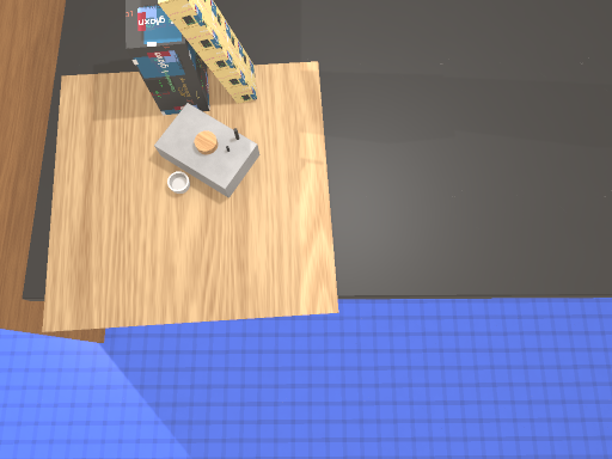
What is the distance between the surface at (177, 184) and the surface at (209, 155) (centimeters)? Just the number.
7.5
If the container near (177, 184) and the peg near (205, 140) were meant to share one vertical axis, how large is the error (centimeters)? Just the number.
6.9
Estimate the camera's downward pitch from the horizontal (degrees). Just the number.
74
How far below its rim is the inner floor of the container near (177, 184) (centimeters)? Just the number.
1.4
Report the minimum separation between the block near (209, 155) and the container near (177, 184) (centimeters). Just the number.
0.7
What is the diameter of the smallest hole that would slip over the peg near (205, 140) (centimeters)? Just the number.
3.4
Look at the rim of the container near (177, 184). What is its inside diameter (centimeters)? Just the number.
2.8
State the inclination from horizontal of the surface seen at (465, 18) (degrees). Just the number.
0
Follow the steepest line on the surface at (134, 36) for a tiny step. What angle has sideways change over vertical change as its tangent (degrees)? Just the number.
90
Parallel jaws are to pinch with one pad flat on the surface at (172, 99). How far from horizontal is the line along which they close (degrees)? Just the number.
0
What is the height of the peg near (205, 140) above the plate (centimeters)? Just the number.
1.3
